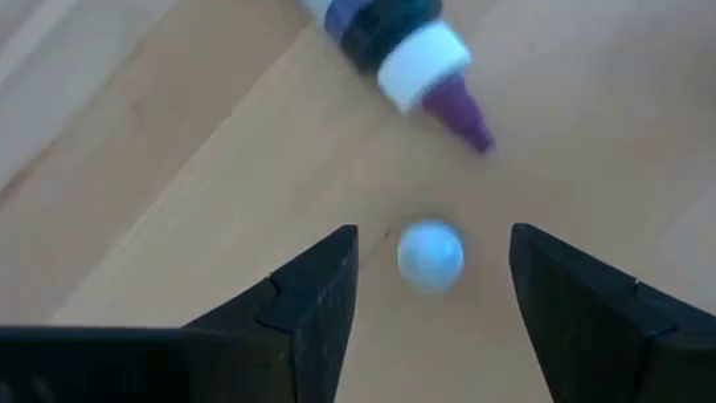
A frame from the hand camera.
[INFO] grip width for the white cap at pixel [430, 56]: 15 millimetres
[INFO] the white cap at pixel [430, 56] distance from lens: 124 millimetres
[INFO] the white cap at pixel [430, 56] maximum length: 27 millimetres
